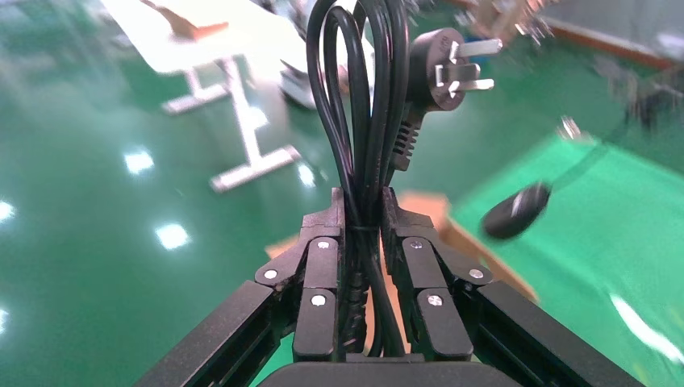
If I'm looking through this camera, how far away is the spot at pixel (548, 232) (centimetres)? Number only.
59.2
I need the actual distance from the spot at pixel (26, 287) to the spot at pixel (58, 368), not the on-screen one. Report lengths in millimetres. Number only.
173
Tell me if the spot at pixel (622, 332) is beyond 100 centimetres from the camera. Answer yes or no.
No
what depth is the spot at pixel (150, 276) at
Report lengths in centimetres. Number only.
57.0
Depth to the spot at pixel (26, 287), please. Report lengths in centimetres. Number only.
56.7
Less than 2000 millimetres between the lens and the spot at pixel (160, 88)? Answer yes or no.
Yes
